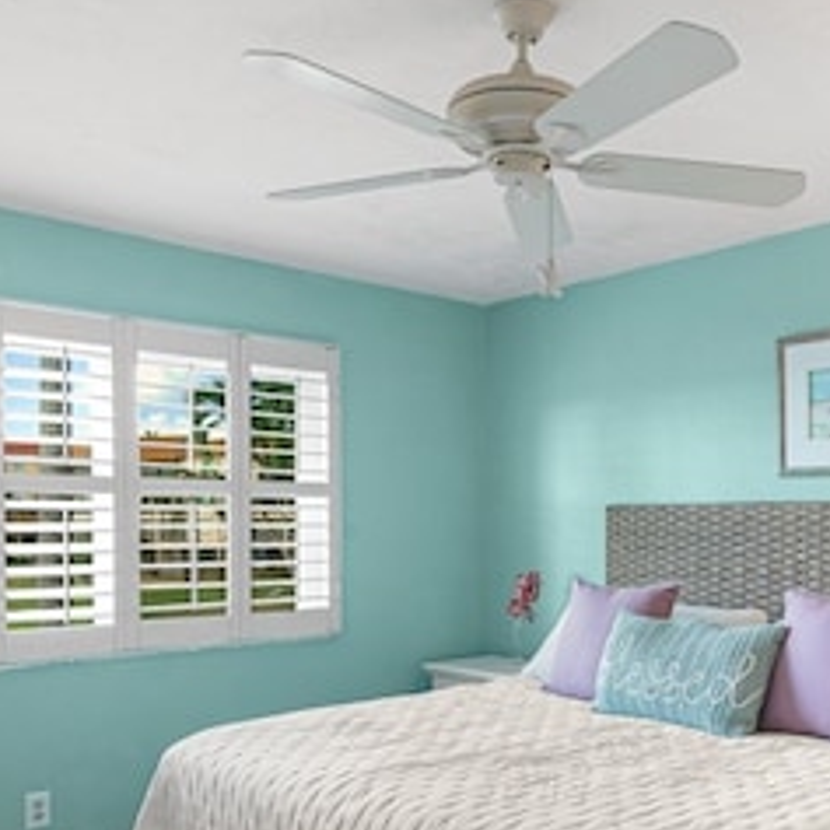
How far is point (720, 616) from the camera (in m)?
3.596
